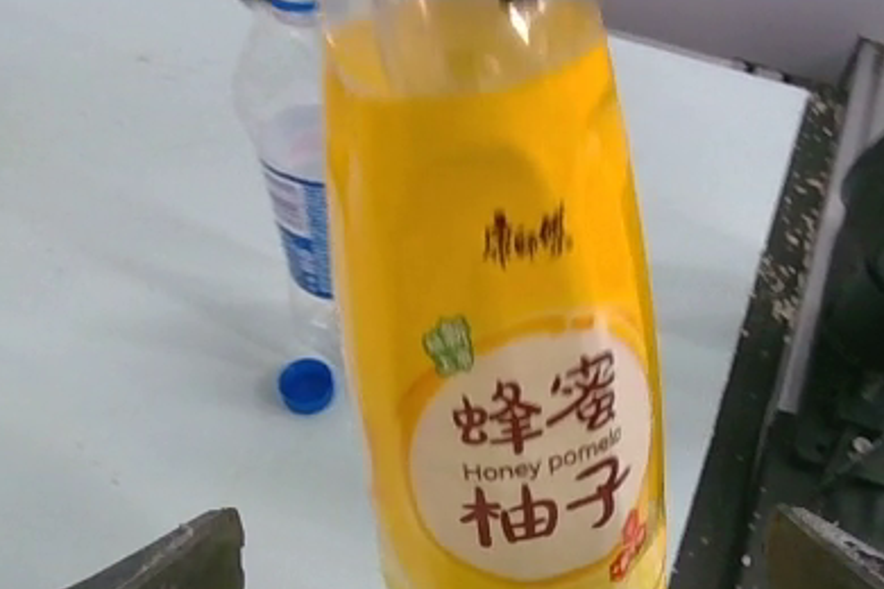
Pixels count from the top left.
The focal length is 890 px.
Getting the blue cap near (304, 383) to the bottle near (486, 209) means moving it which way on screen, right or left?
right
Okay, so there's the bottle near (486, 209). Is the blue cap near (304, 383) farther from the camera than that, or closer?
farther
